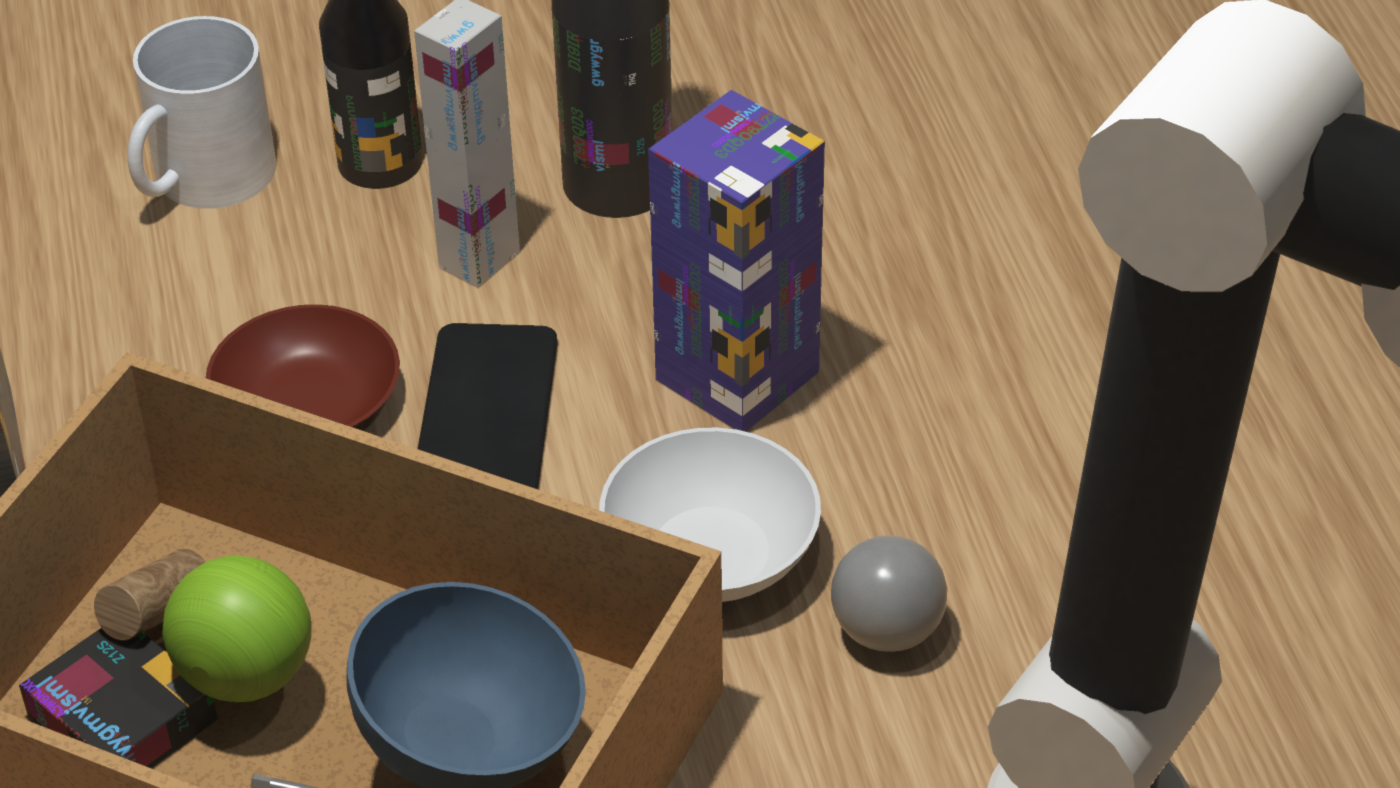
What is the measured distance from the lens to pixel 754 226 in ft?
5.36

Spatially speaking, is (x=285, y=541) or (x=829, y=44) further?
(x=829, y=44)

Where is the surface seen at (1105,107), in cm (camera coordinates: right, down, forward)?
(28.4, -20.1, 196.7)

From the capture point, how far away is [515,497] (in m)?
1.55

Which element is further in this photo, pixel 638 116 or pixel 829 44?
pixel 829 44

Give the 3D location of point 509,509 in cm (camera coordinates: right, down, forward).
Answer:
(-10.6, 6.4, 155.7)

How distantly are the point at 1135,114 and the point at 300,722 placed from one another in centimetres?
67.9

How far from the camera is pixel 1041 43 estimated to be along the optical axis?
201.9 centimetres

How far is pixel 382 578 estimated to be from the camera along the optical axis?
1656 millimetres

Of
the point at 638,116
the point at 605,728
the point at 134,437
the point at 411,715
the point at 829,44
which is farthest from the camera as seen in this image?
the point at 829,44

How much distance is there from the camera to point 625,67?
5.908 feet

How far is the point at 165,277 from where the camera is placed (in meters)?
1.85

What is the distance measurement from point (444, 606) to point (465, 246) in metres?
0.35

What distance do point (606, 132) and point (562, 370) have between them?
0.17m

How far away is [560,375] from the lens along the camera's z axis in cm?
178.3

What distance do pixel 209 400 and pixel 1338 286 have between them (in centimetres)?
73.7

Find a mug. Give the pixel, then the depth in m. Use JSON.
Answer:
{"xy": [203, 126], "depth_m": 1.851}

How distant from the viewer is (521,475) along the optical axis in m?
1.71
